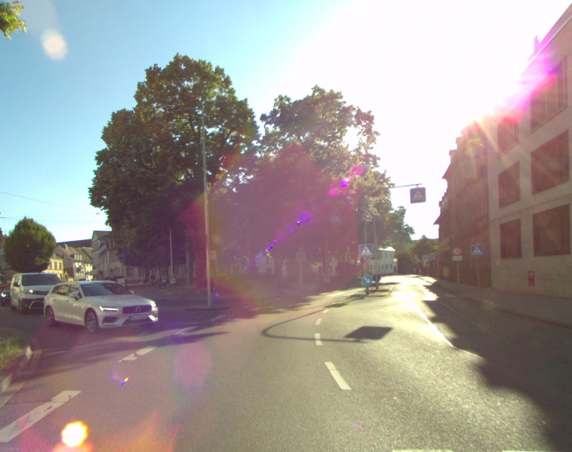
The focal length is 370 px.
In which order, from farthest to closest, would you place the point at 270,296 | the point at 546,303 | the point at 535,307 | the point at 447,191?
the point at 447,191 > the point at 270,296 > the point at 546,303 > the point at 535,307

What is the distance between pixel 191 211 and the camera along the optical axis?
25090 mm

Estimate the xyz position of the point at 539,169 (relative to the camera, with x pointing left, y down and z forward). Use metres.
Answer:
(-11.76, -2.49, 19.88)

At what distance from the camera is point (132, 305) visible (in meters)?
9.26

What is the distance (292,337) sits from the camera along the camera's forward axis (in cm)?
940

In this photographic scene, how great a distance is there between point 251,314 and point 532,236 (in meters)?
14.8

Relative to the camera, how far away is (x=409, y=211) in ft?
191

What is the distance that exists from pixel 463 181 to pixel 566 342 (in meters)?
29.2

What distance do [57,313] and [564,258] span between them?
65.1 feet

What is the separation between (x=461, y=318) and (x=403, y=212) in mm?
46327

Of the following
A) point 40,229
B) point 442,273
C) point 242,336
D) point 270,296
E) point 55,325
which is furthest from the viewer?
point 40,229

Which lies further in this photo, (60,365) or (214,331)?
(214,331)

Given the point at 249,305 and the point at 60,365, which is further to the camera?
the point at 249,305

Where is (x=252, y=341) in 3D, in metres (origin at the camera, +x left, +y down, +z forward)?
(0.89, 2.88, 8.87)

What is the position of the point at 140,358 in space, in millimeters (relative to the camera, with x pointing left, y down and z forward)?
(2941, 2631, 6748)

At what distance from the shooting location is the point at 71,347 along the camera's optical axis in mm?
7856

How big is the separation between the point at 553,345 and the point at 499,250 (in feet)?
57.1

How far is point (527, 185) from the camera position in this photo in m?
20.8

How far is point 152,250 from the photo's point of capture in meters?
40.7

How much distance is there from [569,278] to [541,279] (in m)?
2.42

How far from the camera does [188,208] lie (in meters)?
23.5

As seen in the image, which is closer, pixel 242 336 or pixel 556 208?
pixel 242 336

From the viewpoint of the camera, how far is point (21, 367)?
18.2 ft
